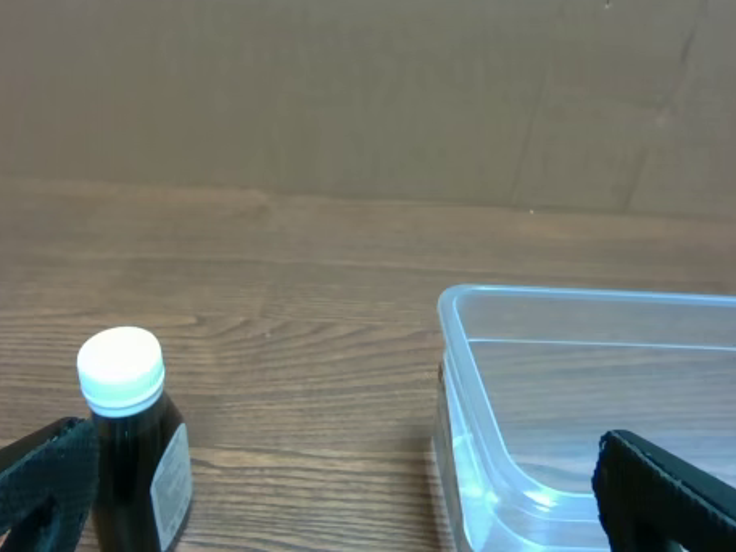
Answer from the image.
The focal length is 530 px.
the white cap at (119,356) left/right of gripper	left
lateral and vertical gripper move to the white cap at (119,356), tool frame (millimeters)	82 left, 43 down
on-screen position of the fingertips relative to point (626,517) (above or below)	above
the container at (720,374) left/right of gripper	right
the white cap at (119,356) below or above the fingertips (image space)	above
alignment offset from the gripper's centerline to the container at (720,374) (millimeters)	223 right, 121 down
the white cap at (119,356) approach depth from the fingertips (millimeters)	87
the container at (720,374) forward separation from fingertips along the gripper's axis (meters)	0.176
